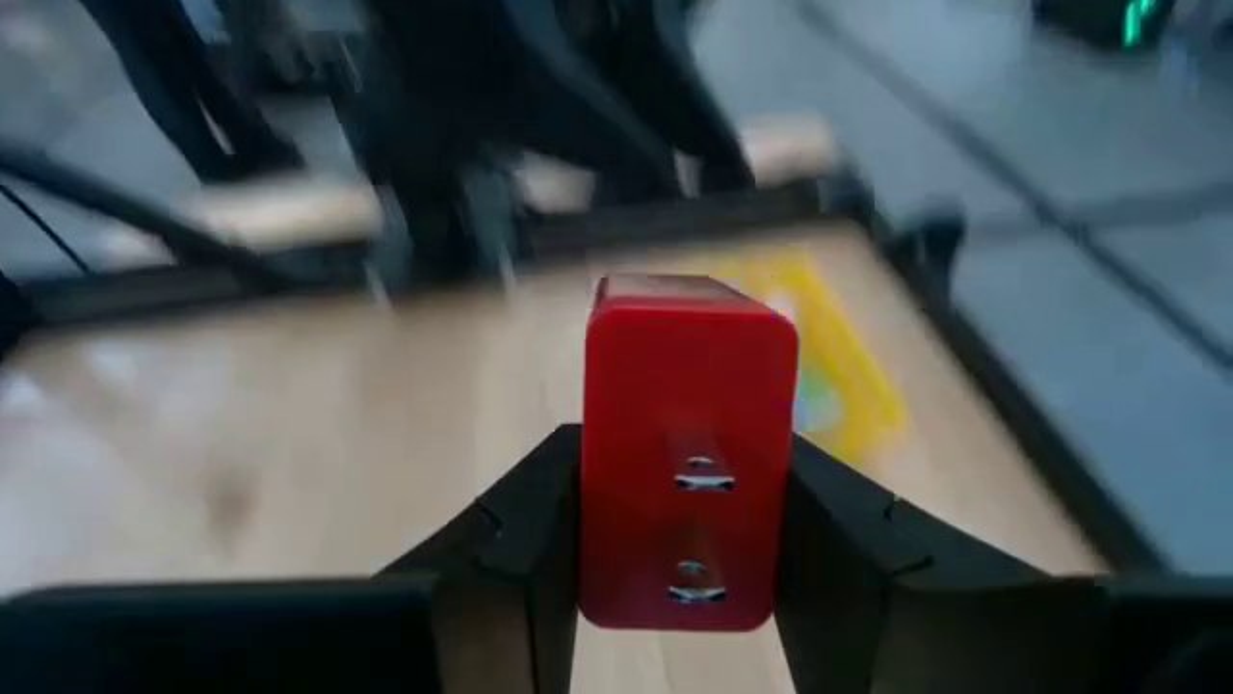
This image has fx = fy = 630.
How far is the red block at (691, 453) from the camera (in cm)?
8.3
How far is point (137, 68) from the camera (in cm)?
179.5
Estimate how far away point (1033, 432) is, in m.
0.379
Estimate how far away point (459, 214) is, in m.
0.507
